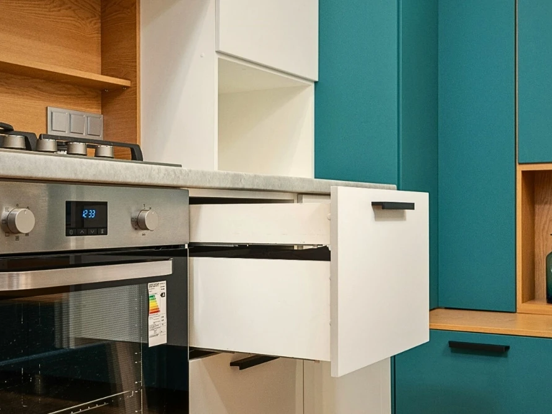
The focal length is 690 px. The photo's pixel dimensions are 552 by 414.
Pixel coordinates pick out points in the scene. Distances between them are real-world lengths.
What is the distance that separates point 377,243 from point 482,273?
50.0 inches

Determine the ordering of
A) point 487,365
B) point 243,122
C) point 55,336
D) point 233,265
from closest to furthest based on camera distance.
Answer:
point 55,336 → point 233,265 → point 487,365 → point 243,122

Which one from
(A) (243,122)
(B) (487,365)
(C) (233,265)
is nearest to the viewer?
(C) (233,265)

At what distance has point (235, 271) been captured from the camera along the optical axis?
128 cm

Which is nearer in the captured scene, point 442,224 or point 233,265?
point 233,265

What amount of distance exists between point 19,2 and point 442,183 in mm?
1527

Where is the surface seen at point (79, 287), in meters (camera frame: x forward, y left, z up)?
(1.12, 0.32, -0.13)

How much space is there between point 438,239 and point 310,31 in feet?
2.87

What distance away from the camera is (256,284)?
1.26 meters

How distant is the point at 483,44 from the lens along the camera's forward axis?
246 cm

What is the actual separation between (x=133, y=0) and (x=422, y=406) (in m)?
1.53

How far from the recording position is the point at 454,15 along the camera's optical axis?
2529 mm

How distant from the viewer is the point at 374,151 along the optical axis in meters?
2.26

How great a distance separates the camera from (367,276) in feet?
4.15

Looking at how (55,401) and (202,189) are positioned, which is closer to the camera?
(55,401)

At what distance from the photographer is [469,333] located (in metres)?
2.11

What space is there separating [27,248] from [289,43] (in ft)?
4.50

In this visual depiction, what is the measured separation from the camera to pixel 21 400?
1.04 metres

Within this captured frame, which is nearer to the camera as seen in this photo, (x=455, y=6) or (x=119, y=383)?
(x=119, y=383)

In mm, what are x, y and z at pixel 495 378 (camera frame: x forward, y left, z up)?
(2051, -650, -510)

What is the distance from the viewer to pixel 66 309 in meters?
1.11

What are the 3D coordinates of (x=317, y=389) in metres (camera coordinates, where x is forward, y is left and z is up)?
(1.86, -0.11, -0.49)

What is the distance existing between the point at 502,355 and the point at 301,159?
899mm
